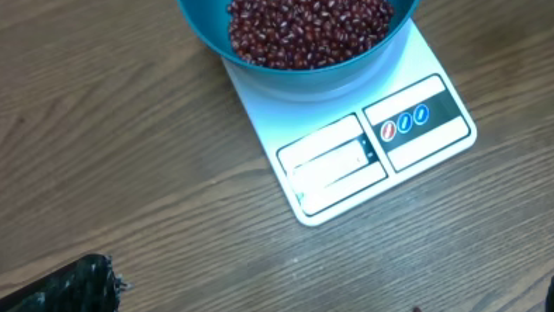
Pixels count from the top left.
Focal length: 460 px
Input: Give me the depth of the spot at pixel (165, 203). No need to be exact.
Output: Depth: 373 mm.
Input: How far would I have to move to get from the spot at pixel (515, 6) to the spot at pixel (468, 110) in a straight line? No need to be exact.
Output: They're about 110 mm apart.
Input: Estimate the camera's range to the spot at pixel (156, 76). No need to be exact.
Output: 403 mm or so.
